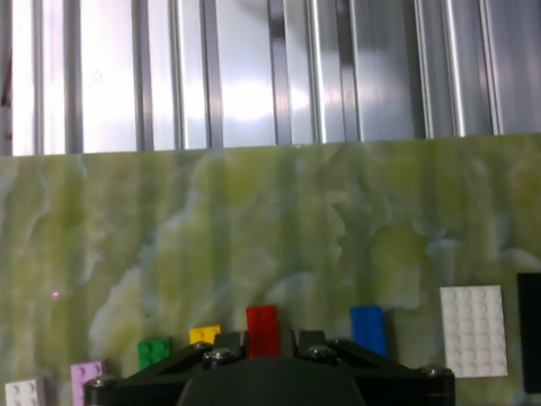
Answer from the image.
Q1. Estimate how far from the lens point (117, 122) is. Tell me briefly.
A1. Around 29.3 cm.

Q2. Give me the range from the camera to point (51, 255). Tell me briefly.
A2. Depth: 28.3 cm.

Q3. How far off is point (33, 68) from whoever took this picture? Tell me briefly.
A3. 29.7 cm from the camera.

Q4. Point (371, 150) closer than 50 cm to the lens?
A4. yes

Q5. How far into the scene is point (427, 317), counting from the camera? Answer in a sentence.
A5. I'd estimate 28.0 cm.

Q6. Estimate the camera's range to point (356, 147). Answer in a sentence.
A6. It's 29.0 cm away.

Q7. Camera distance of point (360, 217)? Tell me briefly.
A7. 28.6 cm, roughly.

